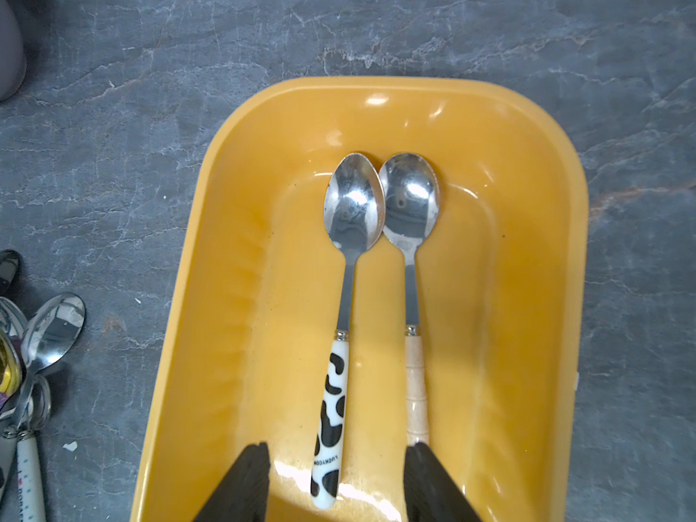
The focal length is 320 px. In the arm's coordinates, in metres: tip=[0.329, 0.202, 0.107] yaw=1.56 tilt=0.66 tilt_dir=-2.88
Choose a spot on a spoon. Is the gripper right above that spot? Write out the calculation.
Spoon: pixel (352, 210)
Where the gripper would land: (370, 399)
Error right in the image ≈ -0.007 m
Error up in the image ≈ 0.099 m
Image right, in the arm's axes = (cos(yaw), sin(yaw)) = (cos(1.56), sin(1.56)) = (0.011, 1.000)
Image up, in the arm's axes = (-sin(yaw), cos(yaw)) = (-1.000, 0.011)
Move = error right · image right + error up · image up = -0.007 · (0.011, 1.000) + 0.099 · (-1.000, 0.011) = (-0.099, -0.006) m
Goal = tip + move = (0.329, 0.202) + (-0.099, -0.006) = (0.230, 0.196) m
Distance to move = √((-0.099)² + (-0.006)²) = 0.099 m
Lined up (within 0.02 m)? 0.099 ≥ 0.02, so no
